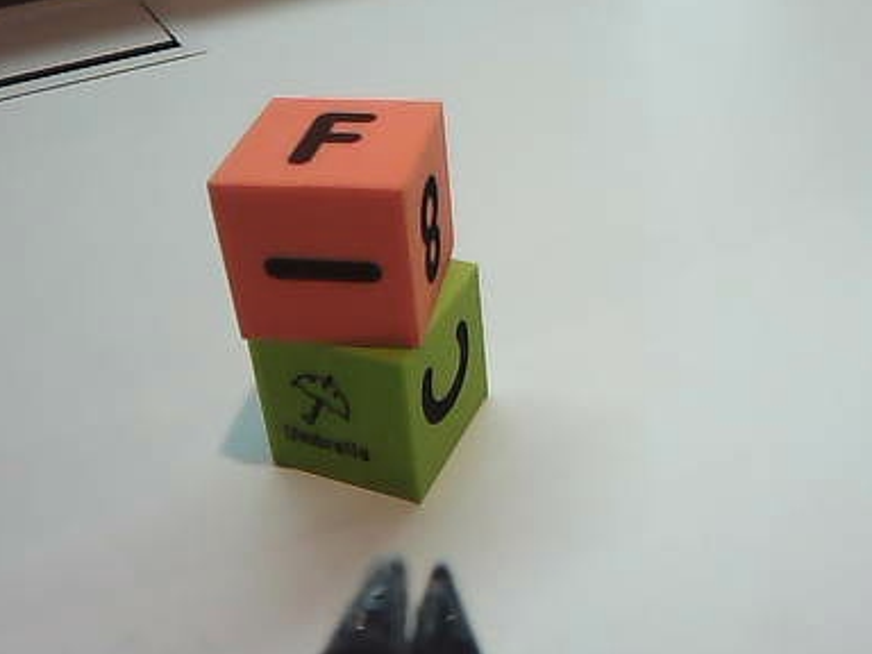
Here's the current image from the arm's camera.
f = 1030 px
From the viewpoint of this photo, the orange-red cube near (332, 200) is 0.259m away.
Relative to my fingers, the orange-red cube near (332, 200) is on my left.
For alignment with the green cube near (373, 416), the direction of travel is left.
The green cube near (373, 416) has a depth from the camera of 0.288m.
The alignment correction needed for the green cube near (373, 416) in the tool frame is 0.032m left and 0.116m down.
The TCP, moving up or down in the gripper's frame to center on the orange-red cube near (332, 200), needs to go 0.048m down.
